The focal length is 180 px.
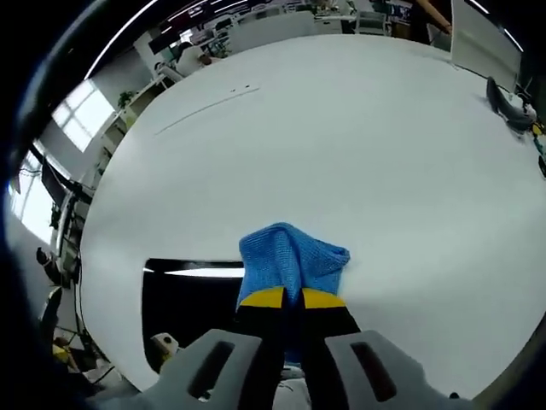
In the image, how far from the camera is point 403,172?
155mm

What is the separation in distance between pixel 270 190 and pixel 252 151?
0.067 meters

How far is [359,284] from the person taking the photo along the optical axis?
123 mm

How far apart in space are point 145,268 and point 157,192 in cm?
12.0

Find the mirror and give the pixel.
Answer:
(189, 306)

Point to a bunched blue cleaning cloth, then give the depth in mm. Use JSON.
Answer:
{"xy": [292, 258], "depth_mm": 107}

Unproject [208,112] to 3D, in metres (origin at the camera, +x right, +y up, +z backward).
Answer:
(-0.149, 0.193, -0.303)

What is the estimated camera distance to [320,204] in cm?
16.1

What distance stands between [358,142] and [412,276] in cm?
15.2

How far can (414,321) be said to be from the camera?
0.095 meters

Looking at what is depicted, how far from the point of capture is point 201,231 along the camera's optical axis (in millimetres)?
179

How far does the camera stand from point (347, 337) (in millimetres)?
55

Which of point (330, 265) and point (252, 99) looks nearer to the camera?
point (330, 265)

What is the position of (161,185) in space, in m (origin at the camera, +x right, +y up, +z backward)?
(-0.191, 0.036, -0.236)

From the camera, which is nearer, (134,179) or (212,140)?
(212,140)

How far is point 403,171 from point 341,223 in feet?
0.305

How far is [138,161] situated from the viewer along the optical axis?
31.0cm

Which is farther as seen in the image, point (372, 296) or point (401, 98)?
point (401, 98)

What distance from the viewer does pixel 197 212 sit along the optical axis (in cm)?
19.2
